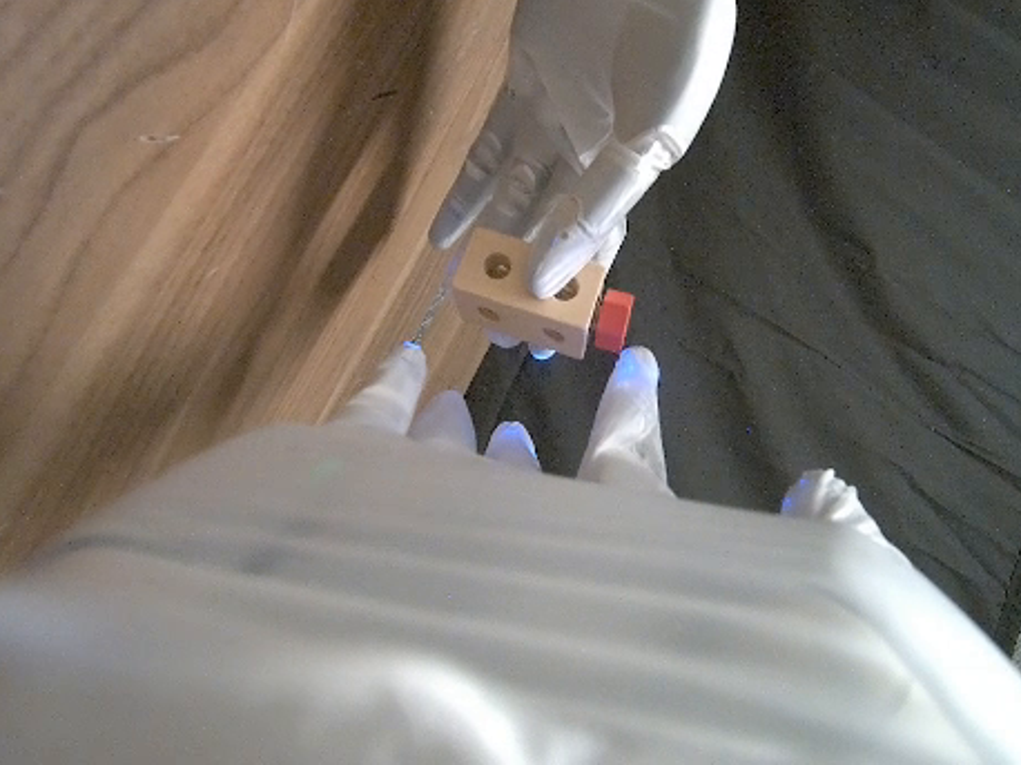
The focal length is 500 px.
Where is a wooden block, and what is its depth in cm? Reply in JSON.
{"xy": [516, 288], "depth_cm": 19.1}
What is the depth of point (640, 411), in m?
0.14
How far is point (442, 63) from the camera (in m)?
0.28
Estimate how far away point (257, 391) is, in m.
0.26
